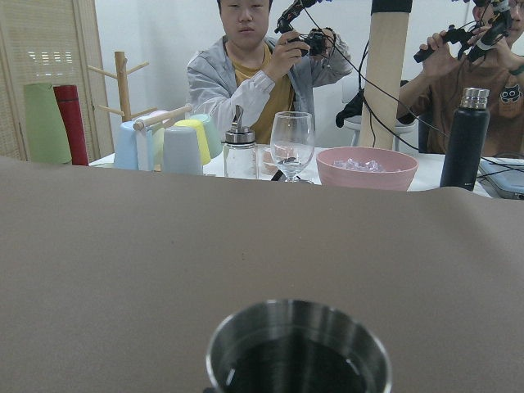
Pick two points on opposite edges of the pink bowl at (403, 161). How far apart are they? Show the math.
Actual span ≈ 17.6 cm
Edges: (317, 164), (415, 171)
Span in the image = √((415 − 317)² + (171 − 164)²) = 98 px
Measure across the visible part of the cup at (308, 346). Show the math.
Actual span ≈ 4.7 cm
Edges: (209, 346), (382, 346)
Span in the image = 382 − 209 = 173 px
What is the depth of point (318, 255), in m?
0.38
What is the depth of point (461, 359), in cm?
25.2
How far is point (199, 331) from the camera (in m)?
0.28
